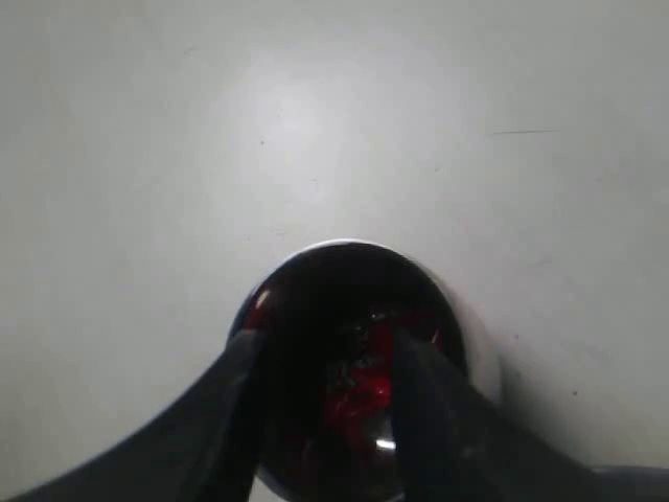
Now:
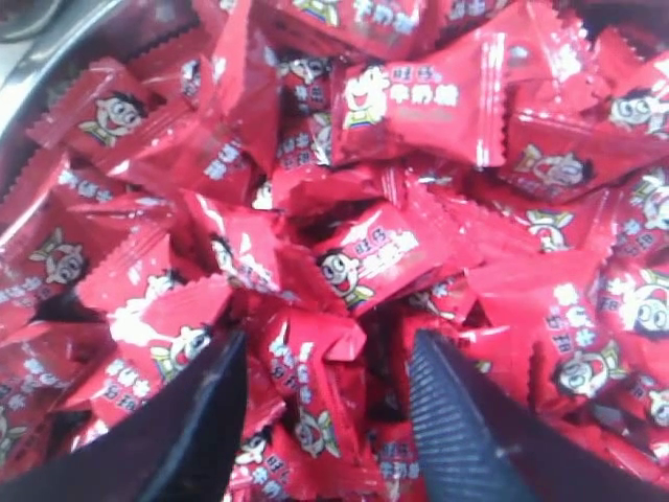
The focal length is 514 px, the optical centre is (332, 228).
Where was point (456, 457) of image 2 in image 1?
on the gripper
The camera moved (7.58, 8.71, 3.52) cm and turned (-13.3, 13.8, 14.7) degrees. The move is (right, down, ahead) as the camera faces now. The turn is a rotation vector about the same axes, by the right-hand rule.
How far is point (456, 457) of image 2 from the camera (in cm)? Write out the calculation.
Match in image 1: it moves with the camera, so can't triangulate
Estimated depth ~ 8.5 cm
